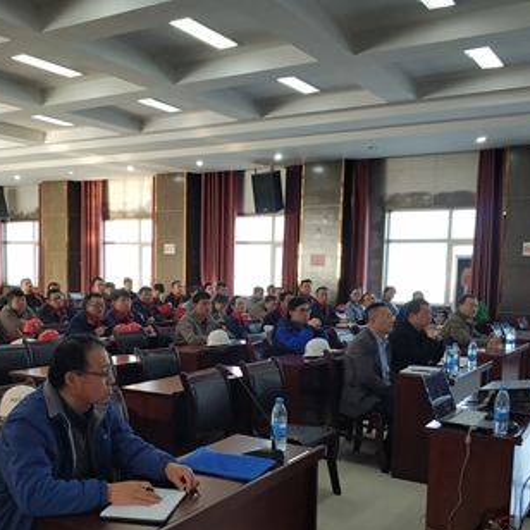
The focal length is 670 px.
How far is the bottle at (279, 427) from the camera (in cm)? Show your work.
Edge pixels: (279, 397), (279, 451)
Real size ~ 23.6 cm
Apparent size = 451 - 397 = 54 px
Distance = focal length * real size / apparent size = 670 * 23.6 / 54 = 292.8 cm
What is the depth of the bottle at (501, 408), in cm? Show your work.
Edge pixels: (501, 386), (501, 436)
Real size ~ 24.0 cm
Apparent size = 436 - 386 = 50 px
Distance = focal length * real size / apparent size = 670 * 24.0 / 50 = 321.6 cm
